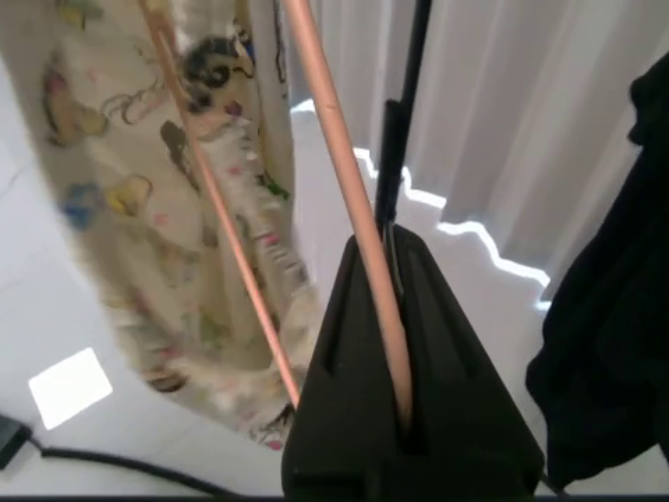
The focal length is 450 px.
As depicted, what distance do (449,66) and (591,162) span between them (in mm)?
457

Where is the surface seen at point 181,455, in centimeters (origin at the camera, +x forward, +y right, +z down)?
(102.9, -34.2, 45.9)

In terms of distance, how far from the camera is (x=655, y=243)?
489 mm

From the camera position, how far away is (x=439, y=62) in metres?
1.266

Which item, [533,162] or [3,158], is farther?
[3,158]

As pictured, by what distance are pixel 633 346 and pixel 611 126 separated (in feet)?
2.281

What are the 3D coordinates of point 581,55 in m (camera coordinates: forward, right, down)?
(0.976, 0.542, -0.429)

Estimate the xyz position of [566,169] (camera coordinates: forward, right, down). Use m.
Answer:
(1.140, 0.591, -0.208)

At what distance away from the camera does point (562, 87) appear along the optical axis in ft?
3.440

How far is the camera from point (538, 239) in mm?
1311

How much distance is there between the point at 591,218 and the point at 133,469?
4.079 feet

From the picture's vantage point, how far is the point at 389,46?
138.1cm

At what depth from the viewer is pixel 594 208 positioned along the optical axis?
1.128m

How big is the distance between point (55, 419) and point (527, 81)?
1383 mm

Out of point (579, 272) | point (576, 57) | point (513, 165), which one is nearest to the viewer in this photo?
point (579, 272)

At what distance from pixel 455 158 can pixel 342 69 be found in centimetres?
54.0

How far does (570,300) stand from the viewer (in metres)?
0.680

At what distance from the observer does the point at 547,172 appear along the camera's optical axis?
3.887ft

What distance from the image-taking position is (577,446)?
1.982 feet

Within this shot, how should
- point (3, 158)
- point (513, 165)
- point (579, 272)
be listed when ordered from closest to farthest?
point (579, 272) < point (513, 165) < point (3, 158)

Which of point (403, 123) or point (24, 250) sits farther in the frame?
point (24, 250)

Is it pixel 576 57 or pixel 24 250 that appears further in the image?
pixel 24 250

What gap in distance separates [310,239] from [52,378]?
0.785 metres
